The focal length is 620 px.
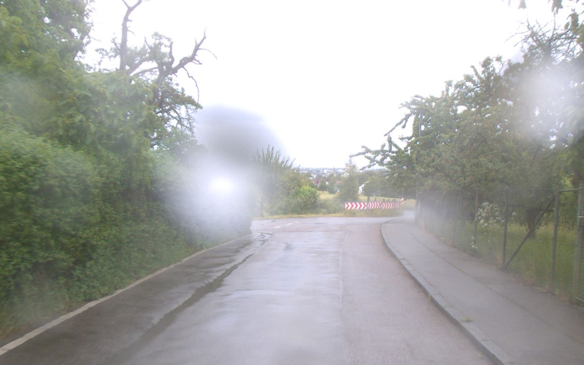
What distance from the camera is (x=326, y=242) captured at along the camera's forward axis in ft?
63.7

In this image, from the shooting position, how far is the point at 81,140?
839cm

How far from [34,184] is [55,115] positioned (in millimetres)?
2215

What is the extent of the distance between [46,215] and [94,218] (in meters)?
1.05

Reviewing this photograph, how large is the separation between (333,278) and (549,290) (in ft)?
11.9

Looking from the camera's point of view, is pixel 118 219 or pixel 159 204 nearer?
pixel 118 219

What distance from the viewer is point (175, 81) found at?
68.7 ft

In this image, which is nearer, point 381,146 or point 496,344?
point 496,344

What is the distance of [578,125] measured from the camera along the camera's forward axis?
7.72 metres

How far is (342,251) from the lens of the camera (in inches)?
646

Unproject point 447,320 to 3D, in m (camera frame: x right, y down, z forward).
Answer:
(1.91, 1.61, 7.53)

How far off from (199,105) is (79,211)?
43.3 feet

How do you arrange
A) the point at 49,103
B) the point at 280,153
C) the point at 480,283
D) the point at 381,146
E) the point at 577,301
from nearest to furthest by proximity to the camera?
the point at 577,301 → the point at 49,103 → the point at 480,283 → the point at 381,146 → the point at 280,153

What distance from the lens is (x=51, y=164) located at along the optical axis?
6.73 metres

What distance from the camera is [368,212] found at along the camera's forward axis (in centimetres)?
5256

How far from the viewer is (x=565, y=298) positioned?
8.49 meters

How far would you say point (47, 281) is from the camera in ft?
24.2

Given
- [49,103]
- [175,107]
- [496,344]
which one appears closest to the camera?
[496,344]

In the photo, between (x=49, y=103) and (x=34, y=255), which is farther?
(x=49, y=103)

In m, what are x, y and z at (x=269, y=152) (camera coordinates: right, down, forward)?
(-2.46, -3.19, 69.64)

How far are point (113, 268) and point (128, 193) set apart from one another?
118cm

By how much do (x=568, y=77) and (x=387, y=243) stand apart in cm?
857

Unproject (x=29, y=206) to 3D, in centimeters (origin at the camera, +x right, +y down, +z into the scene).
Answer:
(-274, 23, 651)
